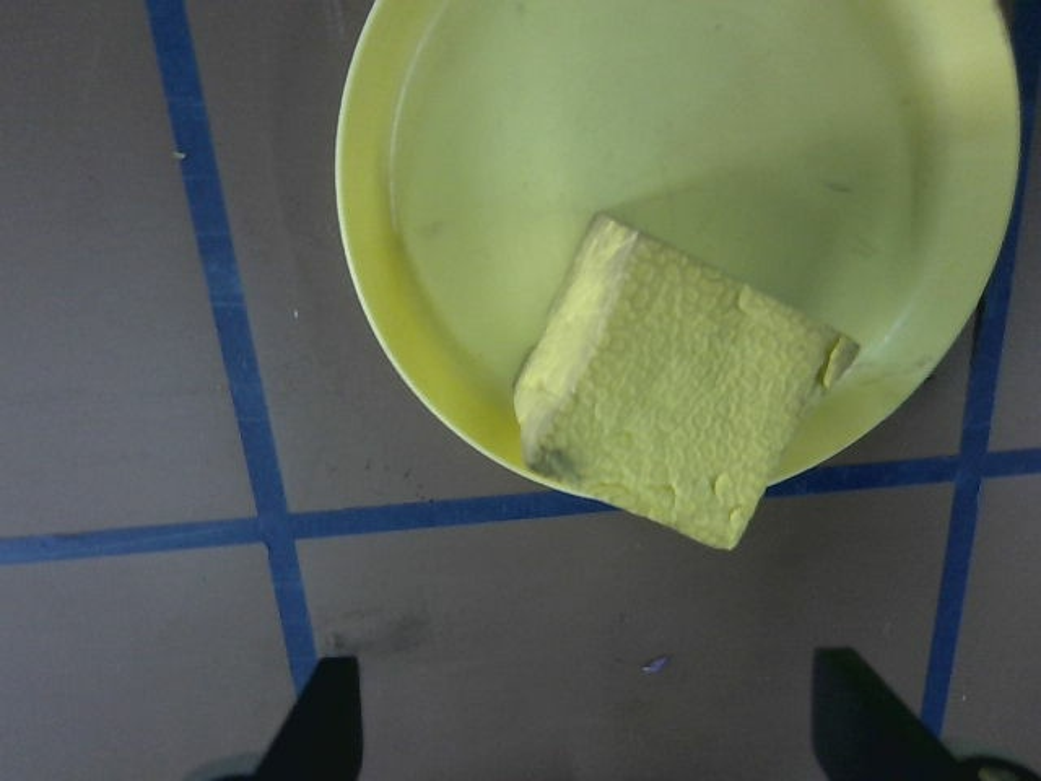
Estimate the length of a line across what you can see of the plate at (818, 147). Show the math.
Physical size ≈ 18.2 cm
Edge pixels: (344, 242), (999, 242)
Size in the image = 999 - 344 = 655 px
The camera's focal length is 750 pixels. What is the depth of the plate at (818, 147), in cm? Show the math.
Distance from the camera = focal length · physical size / size in the image = 750 · 18.2 / 655 = 20.8 cm
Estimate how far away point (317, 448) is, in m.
0.240
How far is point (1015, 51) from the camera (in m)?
0.212
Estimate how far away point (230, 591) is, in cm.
25.5
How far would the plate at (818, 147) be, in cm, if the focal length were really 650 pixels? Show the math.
Distance from the camera = focal length · physical size / size in the image = 650 · 18.2 / 655 = 18.1 cm
